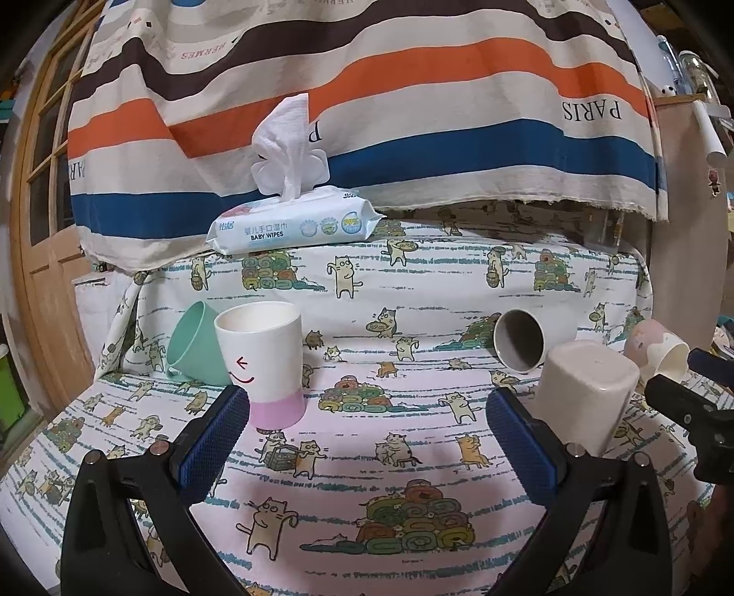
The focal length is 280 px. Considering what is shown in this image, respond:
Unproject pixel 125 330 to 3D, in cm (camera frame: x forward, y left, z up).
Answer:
(30.2, 35.2, -3.7)

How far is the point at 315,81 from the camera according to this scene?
322 mm

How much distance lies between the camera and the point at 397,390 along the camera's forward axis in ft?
0.98

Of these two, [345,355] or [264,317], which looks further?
[345,355]

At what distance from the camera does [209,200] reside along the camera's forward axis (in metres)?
0.35

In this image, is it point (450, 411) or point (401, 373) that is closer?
point (450, 411)

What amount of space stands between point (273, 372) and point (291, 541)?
0.13m

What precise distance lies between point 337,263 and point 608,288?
0.46 m

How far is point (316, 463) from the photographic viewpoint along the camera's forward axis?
201 mm

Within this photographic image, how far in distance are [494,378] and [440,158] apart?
29.8 cm

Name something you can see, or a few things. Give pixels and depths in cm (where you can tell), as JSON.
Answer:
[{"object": "baby wipes pack", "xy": [294, 225], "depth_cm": 31.0}, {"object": "wooden door", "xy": [41, 229]}, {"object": "striped cloth", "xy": [367, 106], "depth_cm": 32.1}, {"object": "mint green cup", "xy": [193, 344], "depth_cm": 26.1}]

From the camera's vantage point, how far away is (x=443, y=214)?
47.5cm

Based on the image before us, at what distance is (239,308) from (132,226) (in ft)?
0.76

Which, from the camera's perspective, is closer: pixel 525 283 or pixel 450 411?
pixel 450 411

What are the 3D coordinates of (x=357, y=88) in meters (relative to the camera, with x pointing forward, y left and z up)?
(0.310, 0.011, 0.304)

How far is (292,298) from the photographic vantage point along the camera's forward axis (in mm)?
343

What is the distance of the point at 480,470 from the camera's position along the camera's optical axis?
0.18 m

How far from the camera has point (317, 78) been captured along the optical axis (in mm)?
320
